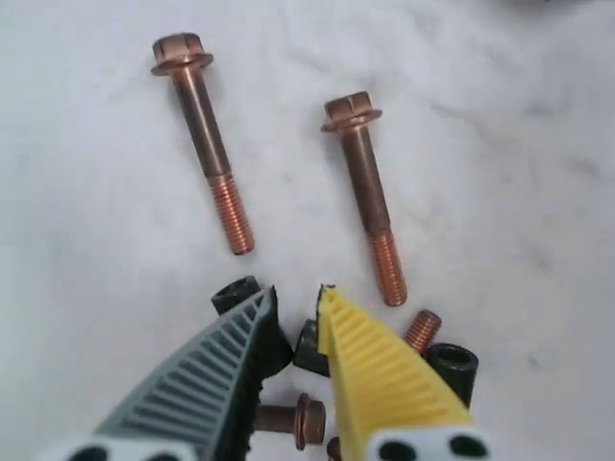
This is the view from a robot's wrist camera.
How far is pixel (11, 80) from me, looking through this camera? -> 180 mm
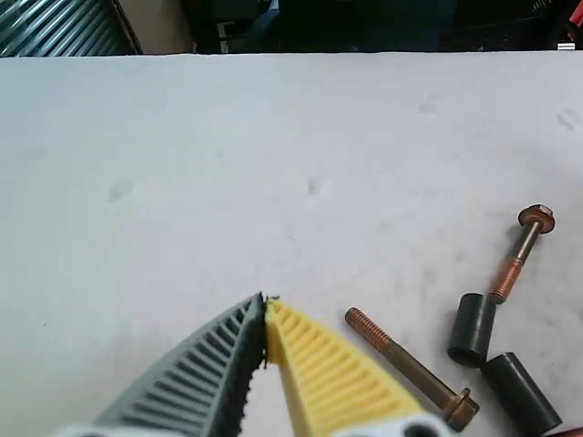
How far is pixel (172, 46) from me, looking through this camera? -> 1790 mm
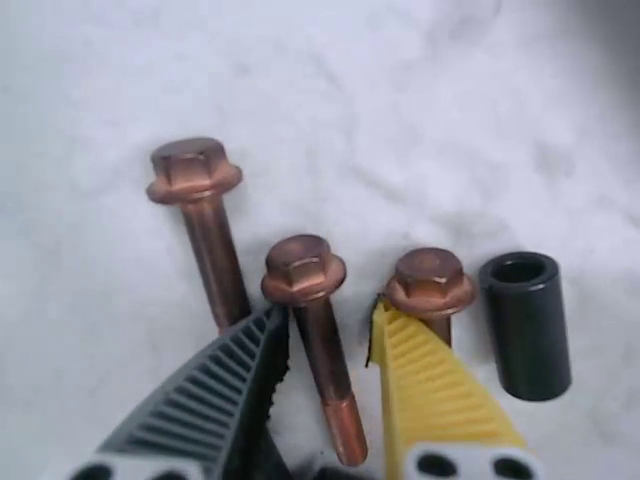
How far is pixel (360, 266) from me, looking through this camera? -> 121 mm
